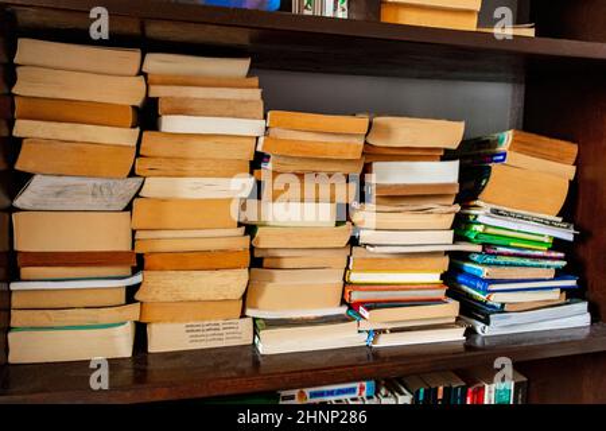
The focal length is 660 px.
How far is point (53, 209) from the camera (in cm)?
65.2
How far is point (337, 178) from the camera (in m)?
0.72
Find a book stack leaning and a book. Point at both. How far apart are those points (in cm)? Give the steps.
Book stack leaning: pixel (76, 201), depth ≈ 65.2 cm
Book: pixel (80, 86), depth ≈ 64.6 cm
Difference in the image plane ≈ 11.3 cm
Depth difference = 65.2 - 64.6 = 0.6 cm
Straight-line distance = √(difference in the image plane² + depth difference²) = √(11.3² + 0.6²) = 11.3 cm
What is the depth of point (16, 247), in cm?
64.7
